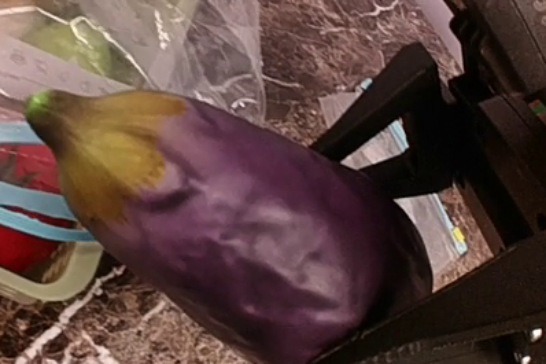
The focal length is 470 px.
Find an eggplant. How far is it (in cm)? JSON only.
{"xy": [275, 243], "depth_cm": 11.0}
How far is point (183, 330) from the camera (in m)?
0.267
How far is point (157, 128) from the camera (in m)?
0.106
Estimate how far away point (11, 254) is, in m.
0.183
